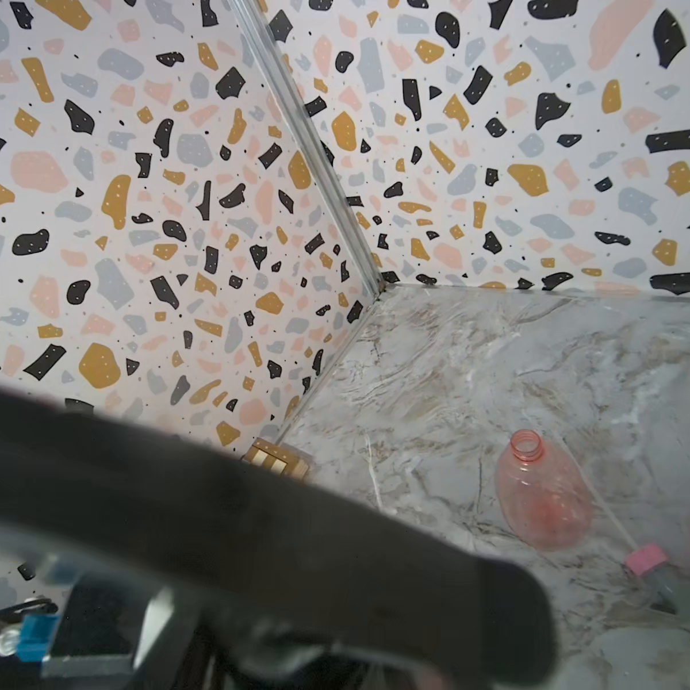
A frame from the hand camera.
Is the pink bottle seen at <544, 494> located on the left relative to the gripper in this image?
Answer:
No.
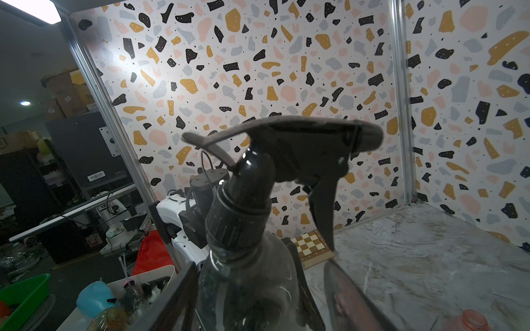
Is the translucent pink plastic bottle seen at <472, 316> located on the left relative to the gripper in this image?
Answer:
No.
